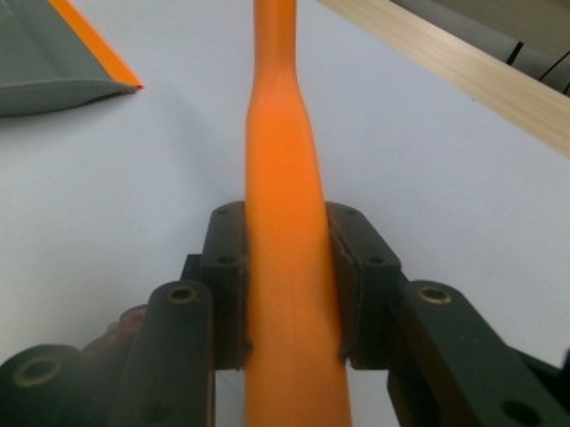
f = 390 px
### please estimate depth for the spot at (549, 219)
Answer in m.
The spot at (549, 219) sits about 0.208m away.

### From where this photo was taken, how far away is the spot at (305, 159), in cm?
About 9.1cm from the camera.

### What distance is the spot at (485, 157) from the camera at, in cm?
Around 23.1cm.

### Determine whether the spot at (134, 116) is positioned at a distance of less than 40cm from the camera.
Yes

